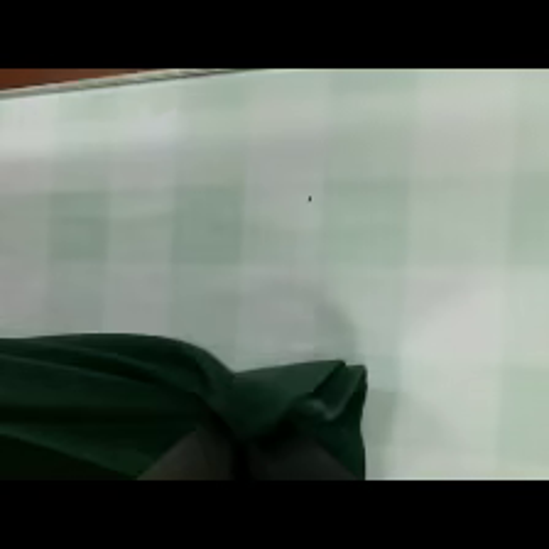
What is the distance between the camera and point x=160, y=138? About 31.0 cm
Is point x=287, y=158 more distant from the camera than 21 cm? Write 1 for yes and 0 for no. 1
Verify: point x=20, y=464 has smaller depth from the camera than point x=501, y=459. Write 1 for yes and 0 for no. 0
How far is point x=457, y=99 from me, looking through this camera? About 25.6 cm
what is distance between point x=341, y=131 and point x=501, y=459 About 16.7 cm
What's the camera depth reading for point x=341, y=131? About 27.4 cm
